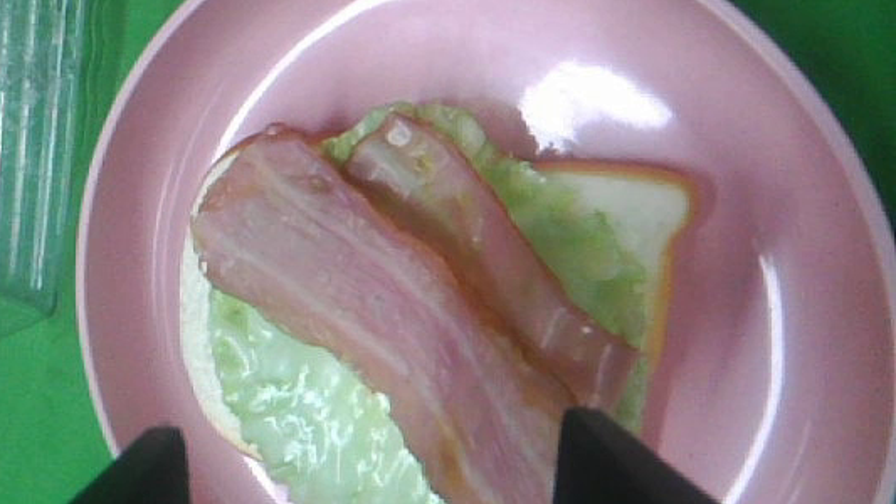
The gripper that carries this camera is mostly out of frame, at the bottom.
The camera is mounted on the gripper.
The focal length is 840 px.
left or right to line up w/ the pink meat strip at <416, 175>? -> right
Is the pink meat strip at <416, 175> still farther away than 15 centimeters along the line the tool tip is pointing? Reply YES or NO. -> NO
